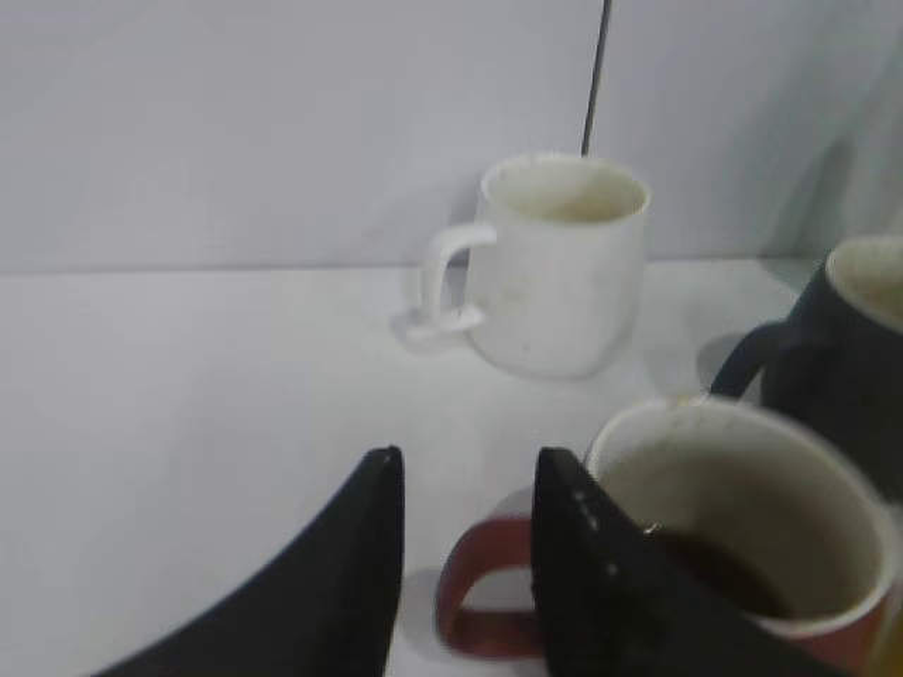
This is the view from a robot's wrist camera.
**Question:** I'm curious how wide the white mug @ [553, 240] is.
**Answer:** That'd be about 4.1 inches.

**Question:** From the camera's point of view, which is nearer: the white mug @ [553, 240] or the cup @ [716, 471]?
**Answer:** That's the cup.

